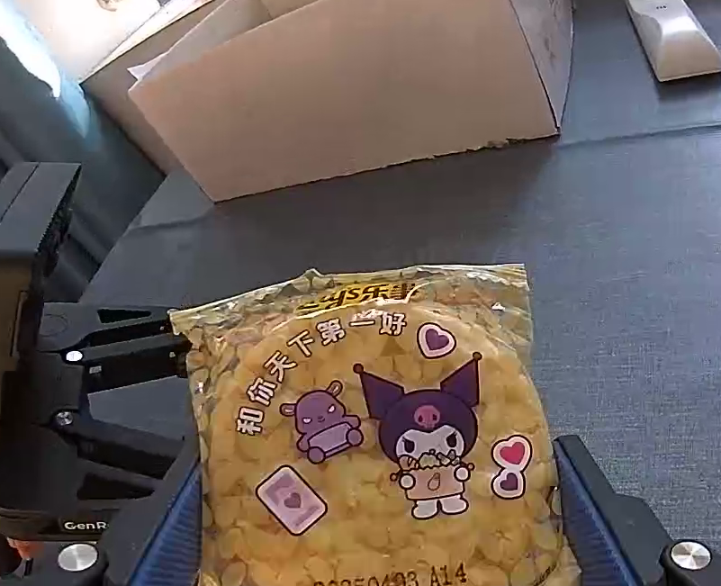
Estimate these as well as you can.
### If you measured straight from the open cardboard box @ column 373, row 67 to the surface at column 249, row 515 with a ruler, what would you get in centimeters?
26.2 cm

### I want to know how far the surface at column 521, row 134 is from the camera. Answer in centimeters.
30.2 cm

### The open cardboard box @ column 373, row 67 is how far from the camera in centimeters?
29.7 cm

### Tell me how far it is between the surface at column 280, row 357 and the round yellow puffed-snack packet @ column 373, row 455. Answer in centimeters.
2.6 cm

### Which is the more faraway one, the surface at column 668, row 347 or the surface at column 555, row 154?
the surface at column 555, row 154

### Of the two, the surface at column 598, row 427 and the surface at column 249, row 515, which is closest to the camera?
the surface at column 249, row 515

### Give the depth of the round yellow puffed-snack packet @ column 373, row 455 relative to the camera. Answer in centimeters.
10.2 cm

